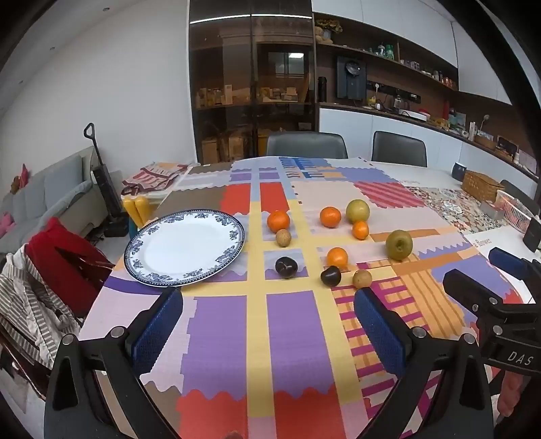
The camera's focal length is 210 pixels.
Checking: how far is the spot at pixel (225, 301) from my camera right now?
Somewhere near 0.250 meters.

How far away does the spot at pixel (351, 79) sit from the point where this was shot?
Looks like 1.274 meters.

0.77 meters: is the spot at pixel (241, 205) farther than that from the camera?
No.

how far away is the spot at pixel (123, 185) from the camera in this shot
Looks like 1.271 meters.

